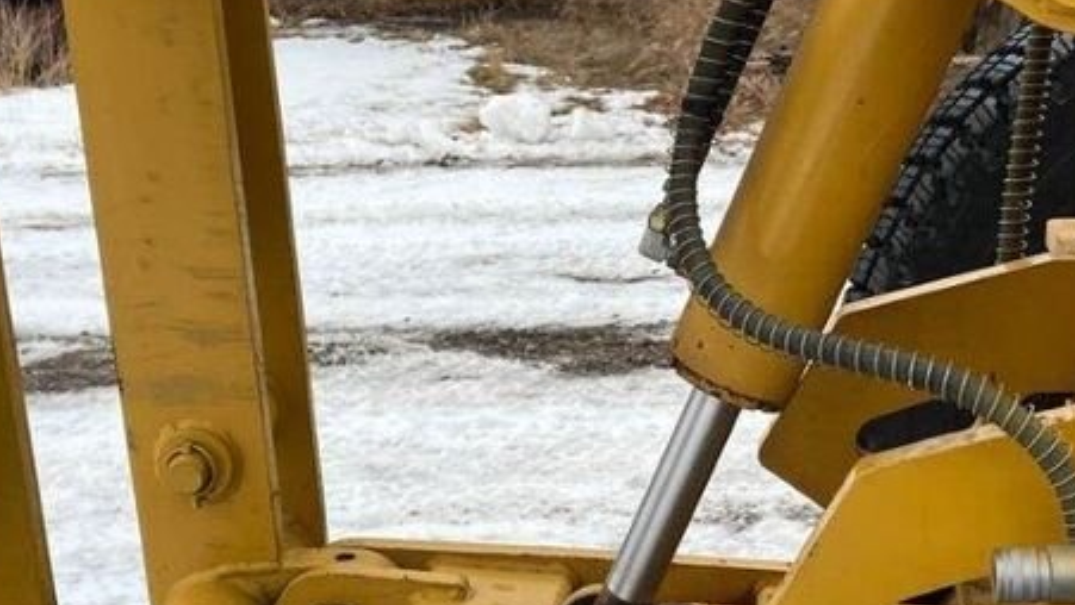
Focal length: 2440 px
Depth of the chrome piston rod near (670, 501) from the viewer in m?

Roughly 2.23 m

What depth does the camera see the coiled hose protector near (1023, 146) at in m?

Roughly 2.38 m

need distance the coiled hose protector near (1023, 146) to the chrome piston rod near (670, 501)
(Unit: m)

Roughly 0.51 m

